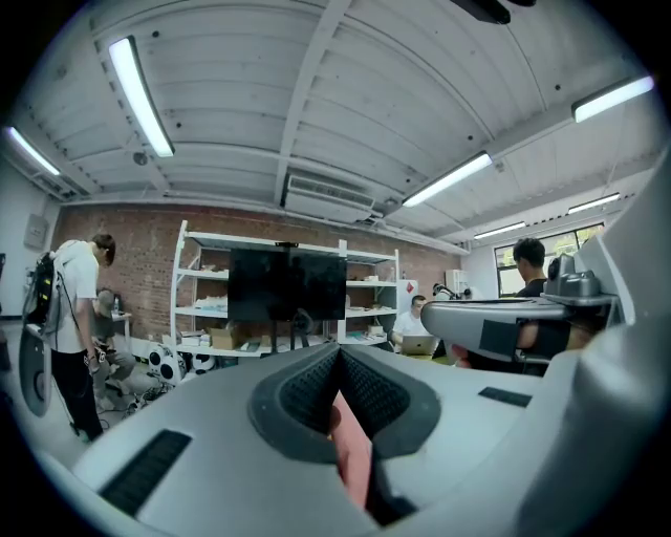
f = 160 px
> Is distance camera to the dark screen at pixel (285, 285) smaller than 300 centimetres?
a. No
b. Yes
b
